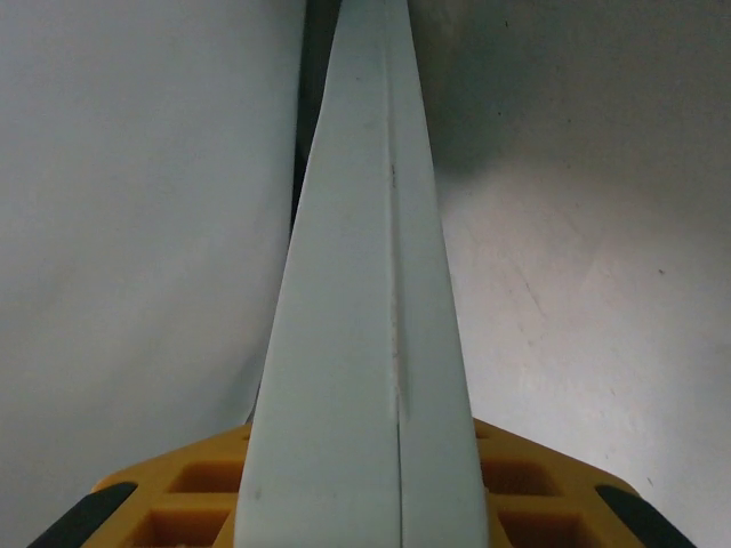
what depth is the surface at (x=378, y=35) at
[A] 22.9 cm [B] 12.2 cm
B

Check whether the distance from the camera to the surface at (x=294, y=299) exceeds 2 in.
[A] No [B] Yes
B

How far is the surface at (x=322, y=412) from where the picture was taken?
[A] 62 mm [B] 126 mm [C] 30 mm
A

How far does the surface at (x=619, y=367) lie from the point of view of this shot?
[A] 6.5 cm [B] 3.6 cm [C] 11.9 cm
C

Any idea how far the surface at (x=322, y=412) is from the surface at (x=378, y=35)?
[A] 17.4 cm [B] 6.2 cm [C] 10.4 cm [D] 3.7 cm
C

